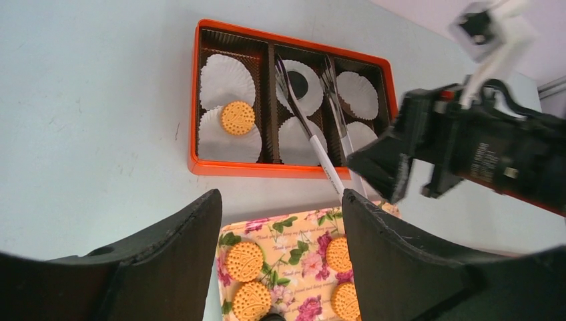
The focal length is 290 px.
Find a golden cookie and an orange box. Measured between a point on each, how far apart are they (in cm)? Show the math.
Golden cookie: at (252, 297), depth ≈ 34.7 cm
Orange box: at (267, 168), depth ≈ 36.2 cm
Gap in the image plane ≈ 15.7 cm
Depth gap = 36.2 − 34.7 = 1.5 cm
Straight-line distance = √(gap in the image plane² + depth gap²) = √(15.7² + 1.5²) = 15.8 cm
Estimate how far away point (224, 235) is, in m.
0.365
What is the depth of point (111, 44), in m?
0.380
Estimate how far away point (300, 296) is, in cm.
37.9
